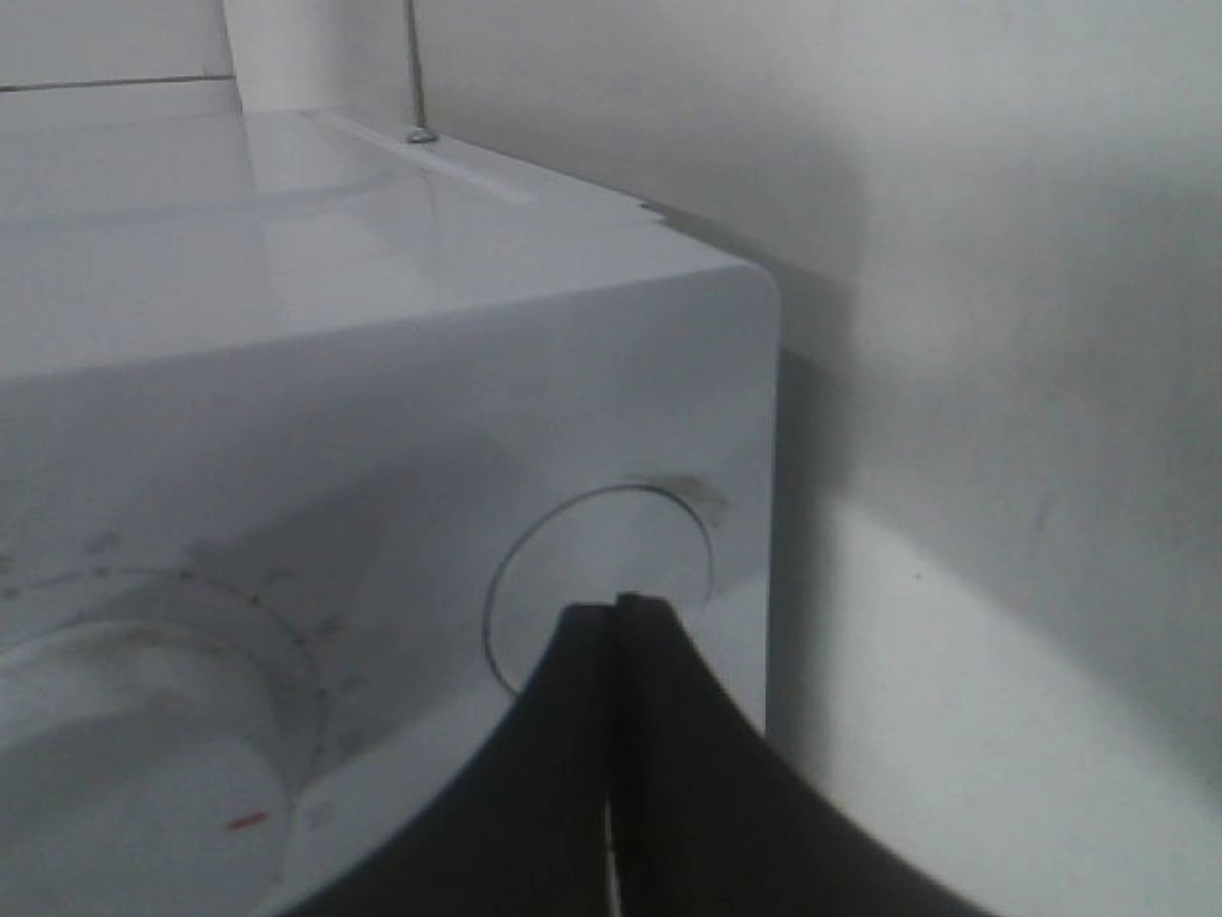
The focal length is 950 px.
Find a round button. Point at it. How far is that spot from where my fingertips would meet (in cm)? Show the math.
Where the fingertips would meet: pixel (613, 671), depth ≈ 12.0 cm
Round button: pixel (608, 543), depth ≈ 12.9 cm
Forward = object depth - fingertip depth = 12.9 - 12.0 = 0.9 cm
Right of the fingertips ≈ -0.1 cm
Down from the fingertips ≈ -1.5 cm
Total distance = √(forward² + right² + down²) = √(0.9² + (-0.1)² + (-1.5)²) = 1.8 cm
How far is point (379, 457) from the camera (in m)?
0.11
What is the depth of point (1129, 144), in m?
0.10
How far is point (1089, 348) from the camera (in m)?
0.10
